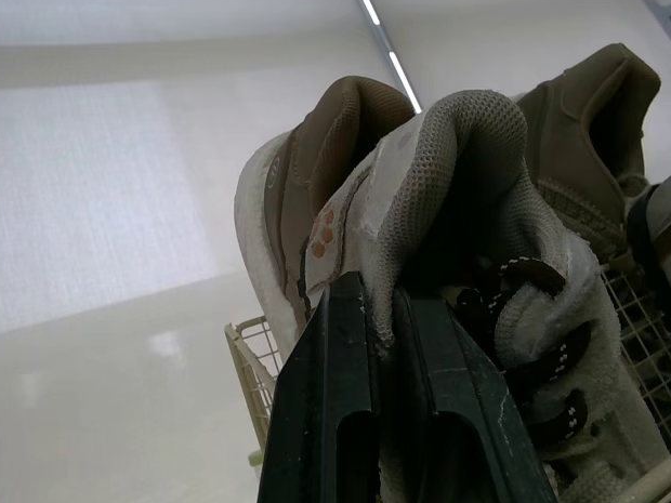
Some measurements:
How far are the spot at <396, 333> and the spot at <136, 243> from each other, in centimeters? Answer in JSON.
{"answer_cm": 78.5}
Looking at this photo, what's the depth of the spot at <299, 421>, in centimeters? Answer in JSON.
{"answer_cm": 6.1}
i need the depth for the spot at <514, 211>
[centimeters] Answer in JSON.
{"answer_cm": 9.0}
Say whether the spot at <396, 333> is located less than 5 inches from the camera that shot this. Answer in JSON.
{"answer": true}
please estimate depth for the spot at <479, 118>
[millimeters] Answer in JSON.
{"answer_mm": 83}
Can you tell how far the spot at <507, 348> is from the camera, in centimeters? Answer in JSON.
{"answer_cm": 8.0}
